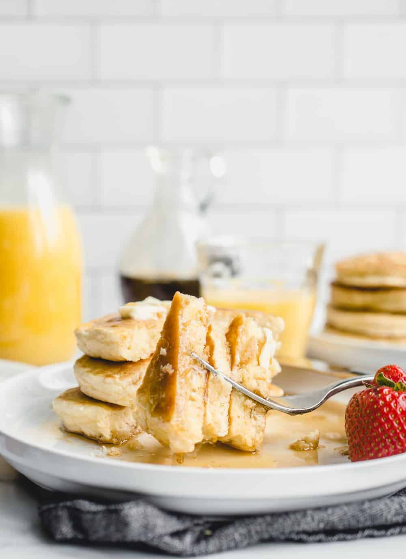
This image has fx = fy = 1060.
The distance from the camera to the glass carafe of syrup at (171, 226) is 0.914m.
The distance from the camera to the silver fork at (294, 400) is 0.608m.
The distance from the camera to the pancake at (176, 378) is 0.539m.
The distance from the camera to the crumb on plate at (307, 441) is 0.576m.
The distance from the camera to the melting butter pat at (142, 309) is 0.633m.
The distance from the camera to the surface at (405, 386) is 0.566m.
